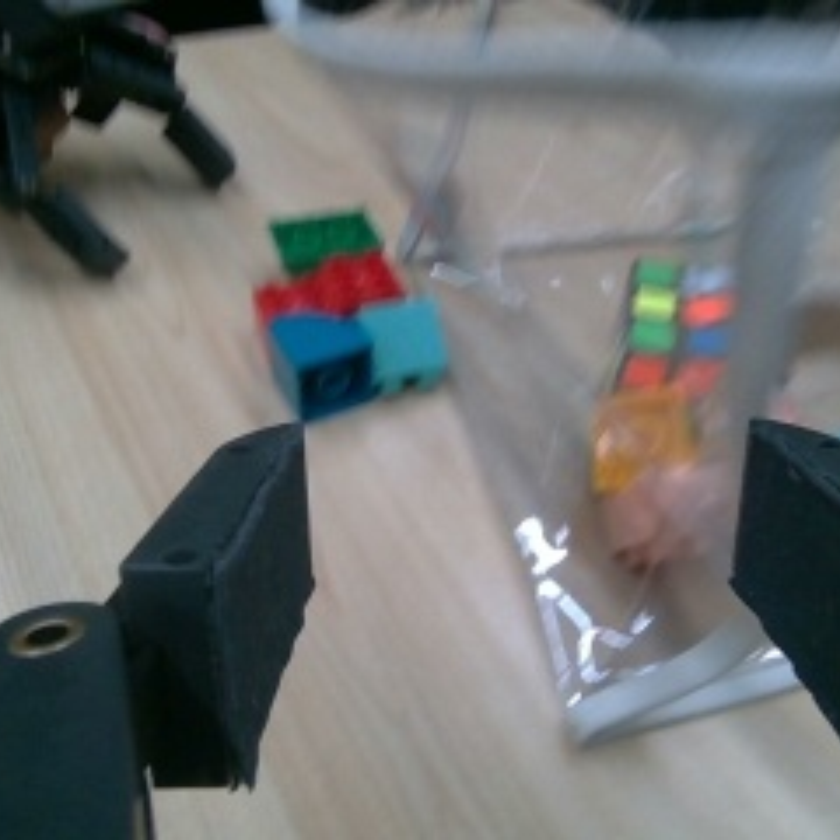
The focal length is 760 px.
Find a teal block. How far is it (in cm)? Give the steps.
Location: (404, 323)
Endpoints: (396, 304), (412, 386)
Span in the image = √((412 - 396)² + (386 - 304)²) = 84 px
Physical span ≈ 3.3 cm
Distance from the camera = focal length × physical span / span in the image = 760 × 3.3 / 84 = 29.9 cm
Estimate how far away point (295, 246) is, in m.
0.339
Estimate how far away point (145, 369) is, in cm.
30.9
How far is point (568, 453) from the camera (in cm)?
29.8
